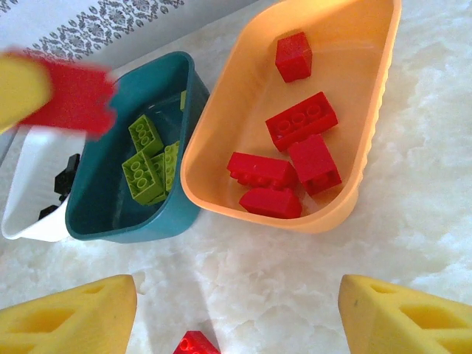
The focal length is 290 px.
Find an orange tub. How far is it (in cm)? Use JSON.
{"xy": [351, 33], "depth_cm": 30.8}
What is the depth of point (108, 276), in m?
0.357
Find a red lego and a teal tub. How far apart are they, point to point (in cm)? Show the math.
Red lego: at (312, 116), depth ≈ 27.8 cm
Teal tub: at (102, 210), depth ≈ 37.0 cm
Difference in the image plane ≈ 26.5 cm
Depth difference = 37.0 − 27.8 = 9.2 cm
Total distance = √(difference in the image plane² + depth difference²) = √(26.5² + 9.2²) = 28.1 cm
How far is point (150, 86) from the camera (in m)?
0.424
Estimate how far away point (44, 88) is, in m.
0.116
